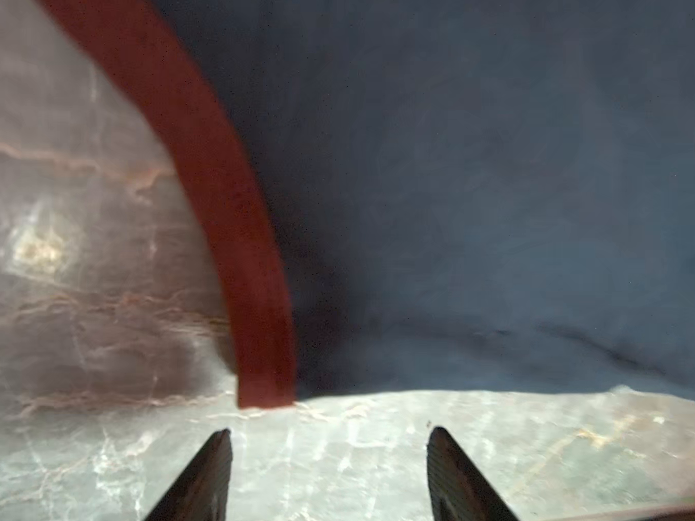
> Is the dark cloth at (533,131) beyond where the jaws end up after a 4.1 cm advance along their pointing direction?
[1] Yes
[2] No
[1] Yes
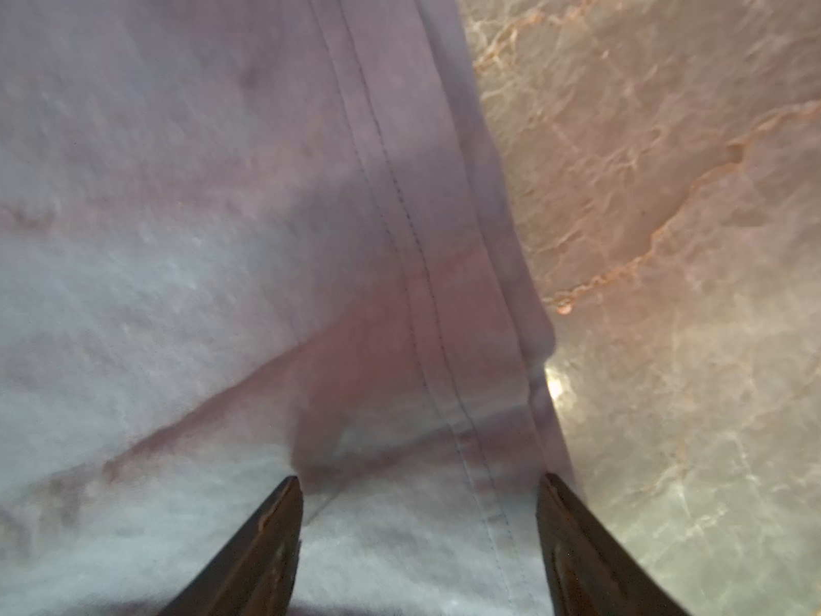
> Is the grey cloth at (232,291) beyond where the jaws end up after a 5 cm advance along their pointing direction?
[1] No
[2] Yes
[1] No
